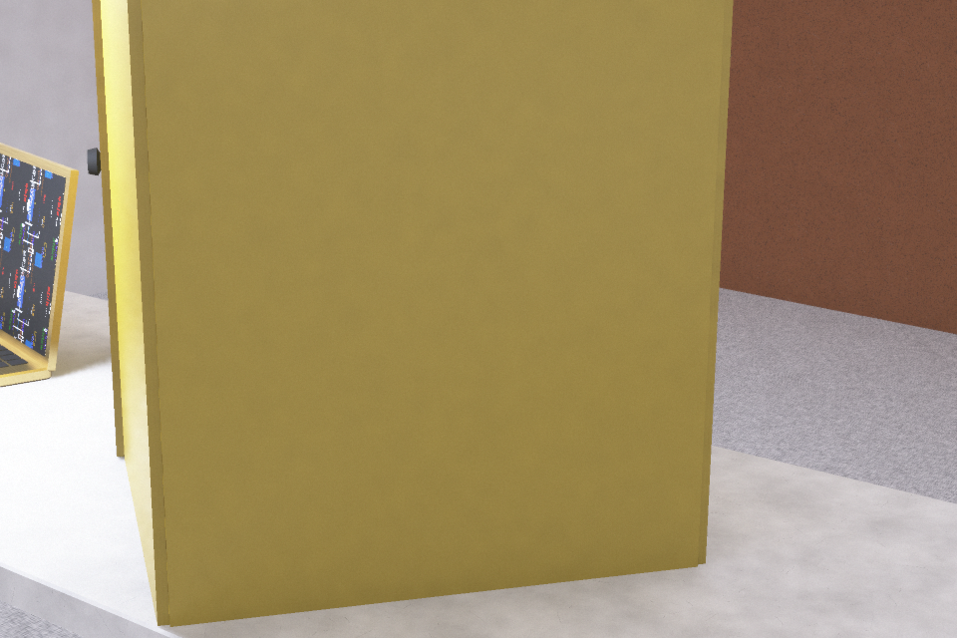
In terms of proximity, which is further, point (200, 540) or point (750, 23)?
point (750, 23)

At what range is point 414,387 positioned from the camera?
3.246ft

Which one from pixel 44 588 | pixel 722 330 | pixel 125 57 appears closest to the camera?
pixel 125 57

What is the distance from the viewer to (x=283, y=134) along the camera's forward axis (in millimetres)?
926

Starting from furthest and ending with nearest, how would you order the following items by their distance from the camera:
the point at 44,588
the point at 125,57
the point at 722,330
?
the point at 722,330, the point at 44,588, the point at 125,57

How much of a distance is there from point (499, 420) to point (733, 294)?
4.26 metres

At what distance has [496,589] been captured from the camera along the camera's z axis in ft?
3.42

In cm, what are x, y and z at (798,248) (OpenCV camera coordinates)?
(103.5, -22.7, 504.3)

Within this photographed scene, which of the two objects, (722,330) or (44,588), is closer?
(44,588)

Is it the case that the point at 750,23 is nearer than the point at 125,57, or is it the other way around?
the point at 125,57

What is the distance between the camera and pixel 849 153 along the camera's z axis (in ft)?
15.93

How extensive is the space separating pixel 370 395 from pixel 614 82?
24.9 cm

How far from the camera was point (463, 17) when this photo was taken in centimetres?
93.9

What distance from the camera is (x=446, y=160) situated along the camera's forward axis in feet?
3.14

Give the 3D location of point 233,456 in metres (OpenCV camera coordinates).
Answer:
(-0.152, 0.085, 0.968)

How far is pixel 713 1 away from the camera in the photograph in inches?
38.61

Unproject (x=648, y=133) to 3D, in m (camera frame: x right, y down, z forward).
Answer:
(0.108, -0.118, 0.991)

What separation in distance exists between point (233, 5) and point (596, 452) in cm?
37.3

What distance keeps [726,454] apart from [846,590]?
0.891 ft

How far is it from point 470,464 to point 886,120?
400.2 centimetres

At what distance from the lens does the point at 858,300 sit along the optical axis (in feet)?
16.17

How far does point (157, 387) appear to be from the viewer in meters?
0.95

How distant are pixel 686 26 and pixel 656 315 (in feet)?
0.61
